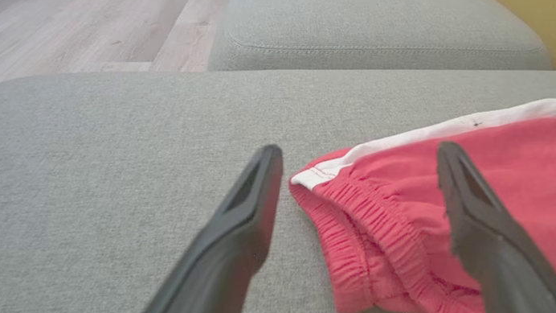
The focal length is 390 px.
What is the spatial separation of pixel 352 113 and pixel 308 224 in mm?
131

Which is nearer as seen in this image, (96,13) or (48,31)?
(48,31)

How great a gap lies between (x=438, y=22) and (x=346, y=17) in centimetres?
15.0

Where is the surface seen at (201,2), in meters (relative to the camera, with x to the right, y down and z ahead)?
(-0.323, -0.656, 1.708)

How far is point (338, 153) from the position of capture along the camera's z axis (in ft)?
0.801

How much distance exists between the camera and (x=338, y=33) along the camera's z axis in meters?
0.569

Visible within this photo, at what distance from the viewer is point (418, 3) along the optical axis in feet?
2.031

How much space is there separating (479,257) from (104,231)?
0.732ft

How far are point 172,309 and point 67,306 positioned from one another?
177 mm

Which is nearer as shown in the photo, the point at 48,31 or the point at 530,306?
the point at 530,306

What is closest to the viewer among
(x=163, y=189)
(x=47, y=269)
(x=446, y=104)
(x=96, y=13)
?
(x=47, y=269)

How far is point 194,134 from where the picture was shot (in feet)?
1.053

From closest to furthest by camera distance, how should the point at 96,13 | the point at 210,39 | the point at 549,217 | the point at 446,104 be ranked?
the point at 549,217, the point at 446,104, the point at 210,39, the point at 96,13

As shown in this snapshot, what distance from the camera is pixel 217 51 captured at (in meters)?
0.618

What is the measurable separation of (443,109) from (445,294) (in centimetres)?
20.3

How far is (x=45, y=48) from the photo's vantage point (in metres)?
1.349

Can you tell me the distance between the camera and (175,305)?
6.8cm

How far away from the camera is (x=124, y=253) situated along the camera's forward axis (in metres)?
0.236

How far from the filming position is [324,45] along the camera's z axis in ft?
1.834

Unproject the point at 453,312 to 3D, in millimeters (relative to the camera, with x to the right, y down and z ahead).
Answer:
(77, 70, 168)

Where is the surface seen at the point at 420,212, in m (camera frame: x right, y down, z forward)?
(0.066, 0.026, 0.178)

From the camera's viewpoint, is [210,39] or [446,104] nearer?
[446,104]

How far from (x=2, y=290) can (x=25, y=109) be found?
200 millimetres
